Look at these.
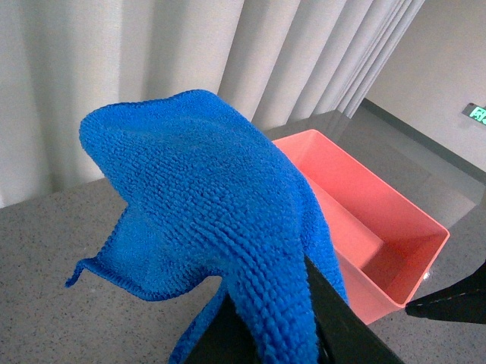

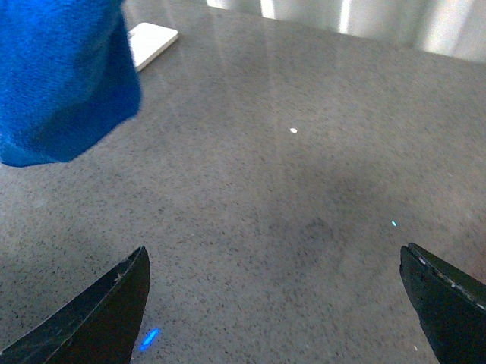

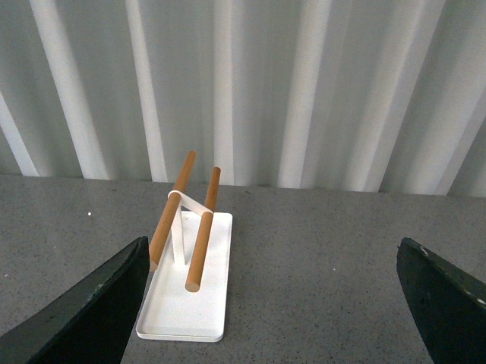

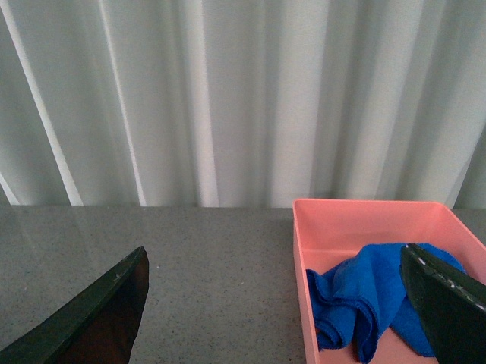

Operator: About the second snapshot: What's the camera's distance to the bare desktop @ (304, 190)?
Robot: 14.1 inches.
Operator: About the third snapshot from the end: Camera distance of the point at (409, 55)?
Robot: 18.8 inches.
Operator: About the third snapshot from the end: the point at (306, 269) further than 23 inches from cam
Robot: No.
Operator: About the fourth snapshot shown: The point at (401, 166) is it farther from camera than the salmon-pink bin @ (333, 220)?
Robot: Yes.
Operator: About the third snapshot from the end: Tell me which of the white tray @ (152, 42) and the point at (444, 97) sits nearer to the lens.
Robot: The point at (444, 97).
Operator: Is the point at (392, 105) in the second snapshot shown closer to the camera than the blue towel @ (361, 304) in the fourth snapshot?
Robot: No.
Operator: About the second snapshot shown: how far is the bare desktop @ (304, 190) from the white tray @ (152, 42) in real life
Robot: 17.7 inches.
